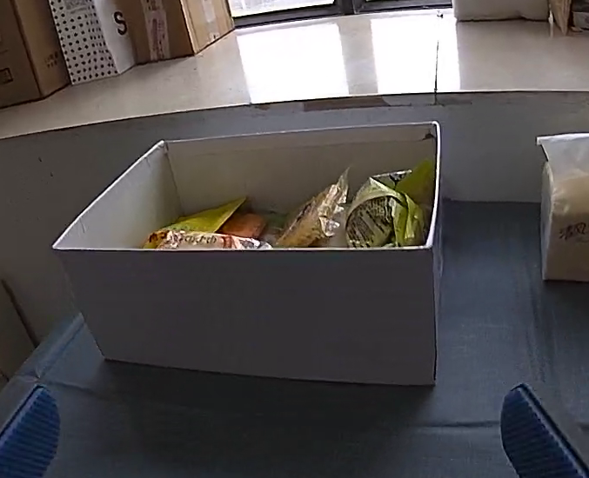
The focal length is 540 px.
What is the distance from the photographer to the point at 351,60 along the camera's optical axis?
676mm

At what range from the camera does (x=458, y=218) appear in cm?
54.5

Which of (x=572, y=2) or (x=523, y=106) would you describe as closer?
(x=523, y=106)

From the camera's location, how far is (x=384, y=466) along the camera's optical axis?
319mm

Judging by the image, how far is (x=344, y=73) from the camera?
623mm

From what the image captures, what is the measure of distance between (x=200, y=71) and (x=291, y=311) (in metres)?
0.53

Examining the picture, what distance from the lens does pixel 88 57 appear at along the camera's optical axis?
2.919 feet

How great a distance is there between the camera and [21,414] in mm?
92

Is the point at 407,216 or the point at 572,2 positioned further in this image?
the point at 572,2

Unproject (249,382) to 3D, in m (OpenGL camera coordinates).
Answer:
(-0.035, -0.112, -0.404)

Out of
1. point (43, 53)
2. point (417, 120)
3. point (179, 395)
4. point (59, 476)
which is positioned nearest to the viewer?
point (59, 476)

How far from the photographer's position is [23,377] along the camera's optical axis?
0.44 meters

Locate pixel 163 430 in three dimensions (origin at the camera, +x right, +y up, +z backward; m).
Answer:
(-0.096, -0.143, -0.373)

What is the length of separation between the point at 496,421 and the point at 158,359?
26.9 cm

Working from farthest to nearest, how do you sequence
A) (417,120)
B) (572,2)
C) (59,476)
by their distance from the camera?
(572,2) → (417,120) → (59,476)

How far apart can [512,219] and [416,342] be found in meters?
0.25

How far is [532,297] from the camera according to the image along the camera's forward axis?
424 millimetres

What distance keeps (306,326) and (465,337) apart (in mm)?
134

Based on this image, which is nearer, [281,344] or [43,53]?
[281,344]

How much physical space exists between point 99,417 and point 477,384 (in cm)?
29.1

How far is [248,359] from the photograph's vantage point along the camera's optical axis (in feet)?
1.30

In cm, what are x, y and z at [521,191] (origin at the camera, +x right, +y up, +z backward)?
(24.7, 5.1, -54.4)

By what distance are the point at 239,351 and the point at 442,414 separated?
0.16m
